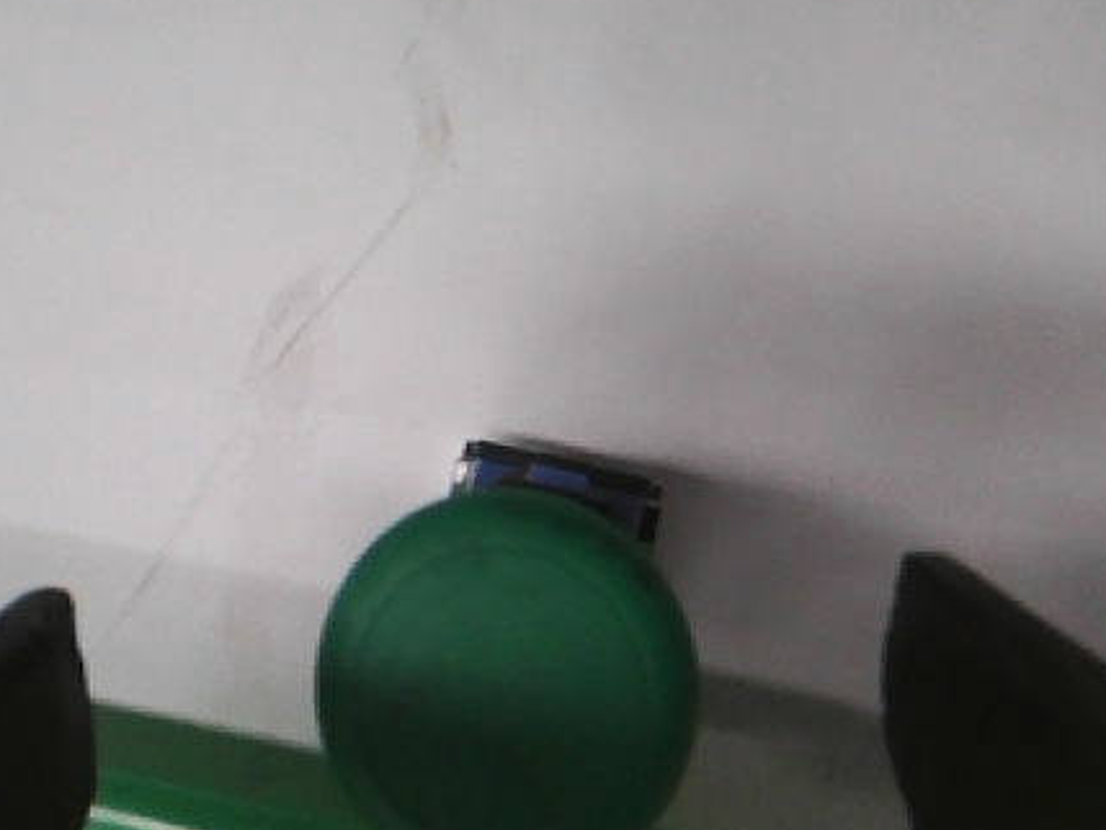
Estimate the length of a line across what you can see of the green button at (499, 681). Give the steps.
Physical span ≈ 3.8 cm
Edge pixels: (318, 681), (694, 681)
Apparent span = 694 − 318 = 376 px
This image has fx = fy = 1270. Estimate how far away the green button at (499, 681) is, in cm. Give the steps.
Depth = focal length × physical span ÷ apparent span = 1270 × 3.8 ÷ 376 = 12.8 cm
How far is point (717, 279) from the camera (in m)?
0.202
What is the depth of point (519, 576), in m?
0.128
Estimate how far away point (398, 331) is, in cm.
20.6
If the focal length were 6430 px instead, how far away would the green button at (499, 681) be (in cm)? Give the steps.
Depth = focal length × physical span ÷ apparent span = 6430 × 3.8 ÷ 376 = 65.0 cm
